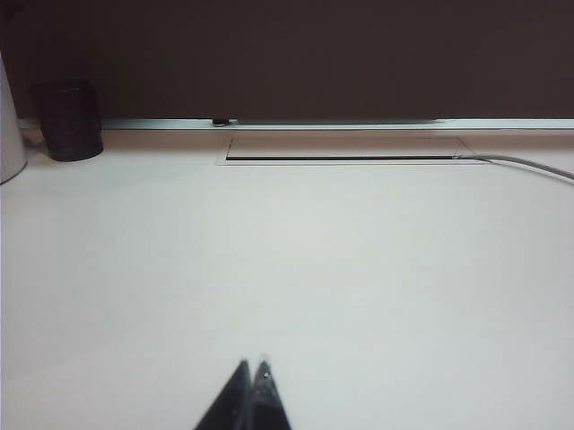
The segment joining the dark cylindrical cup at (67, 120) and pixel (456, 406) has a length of 58 cm.
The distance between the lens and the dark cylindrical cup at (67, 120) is 57 cm.
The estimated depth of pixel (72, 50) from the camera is 64 cm.
